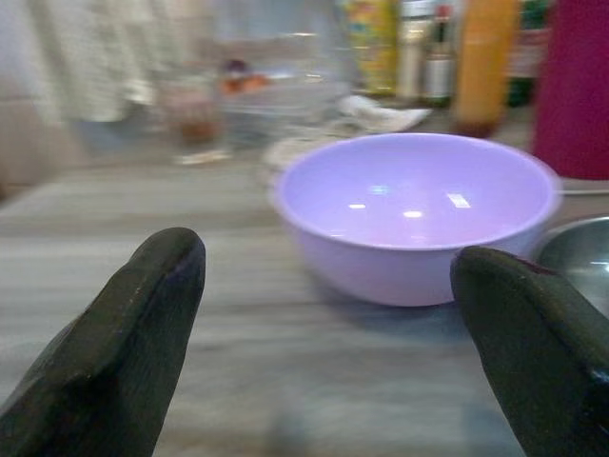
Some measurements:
Work out which of the spot at (x=72, y=33) and the spot at (x=408, y=183) is closer to the camera. Tell me briefly.

Looks like the spot at (x=408, y=183).

what's the real distance the spot at (x=267, y=334) to the spot at (x=408, y=183)
Tell me briefly.

My estimate is 13.5 centimetres.

Checking: how far is the spot at (x=82, y=246) from the spot at (x=24, y=203)? Tell me briefly.

13.8 centimetres

Could you figure out which of the spot at (x=566, y=310) and the spot at (x=267, y=334) is farther away? Tell me briefly.

The spot at (x=267, y=334) is more distant.

Is the spot at (x=24, y=203) further away from the camera than the spot at (x=359, y=139)? Answer yes or no.

Yes

Can you tell if the spot at (x=82, y=246) is more than 39 centimetres away from the camera? Answer yes or no.

No

